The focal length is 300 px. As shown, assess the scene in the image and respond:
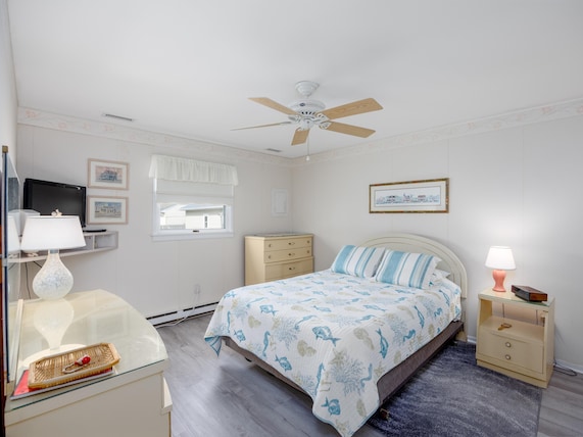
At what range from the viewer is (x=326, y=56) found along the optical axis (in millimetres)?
1986

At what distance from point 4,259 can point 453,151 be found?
385 centimetres

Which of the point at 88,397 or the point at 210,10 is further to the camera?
the point at 210,10

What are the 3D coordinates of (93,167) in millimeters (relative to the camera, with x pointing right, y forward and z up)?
(-2243, 3456, 574)

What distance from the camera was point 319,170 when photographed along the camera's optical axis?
5.00 meters

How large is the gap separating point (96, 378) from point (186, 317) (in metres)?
3.26

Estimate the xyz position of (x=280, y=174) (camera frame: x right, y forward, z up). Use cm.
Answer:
(-19, 533, 80)

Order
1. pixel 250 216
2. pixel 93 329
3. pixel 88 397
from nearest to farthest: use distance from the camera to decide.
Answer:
pixel 88 397
pixel 93 329
pixel 250 216

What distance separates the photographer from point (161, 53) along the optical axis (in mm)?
2010

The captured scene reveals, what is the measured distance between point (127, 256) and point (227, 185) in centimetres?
168

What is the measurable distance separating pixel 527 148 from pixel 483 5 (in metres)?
2.02

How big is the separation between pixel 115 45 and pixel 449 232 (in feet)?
11.8

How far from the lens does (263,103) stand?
81.0 inches

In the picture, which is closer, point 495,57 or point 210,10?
point 210,10

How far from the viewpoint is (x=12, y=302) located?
1210 mm

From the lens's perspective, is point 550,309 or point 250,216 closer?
point 550,309

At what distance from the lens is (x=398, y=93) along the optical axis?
8.38 feet

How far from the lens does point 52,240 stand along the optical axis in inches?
71.3

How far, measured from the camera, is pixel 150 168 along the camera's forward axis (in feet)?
12.6

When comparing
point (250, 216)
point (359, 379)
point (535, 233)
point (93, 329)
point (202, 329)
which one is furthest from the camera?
point (250, 216)

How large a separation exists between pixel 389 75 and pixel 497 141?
1720 mm

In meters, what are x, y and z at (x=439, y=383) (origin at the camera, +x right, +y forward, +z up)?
(1.27, 2.47, -1.41)

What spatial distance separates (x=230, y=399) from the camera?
232 cm
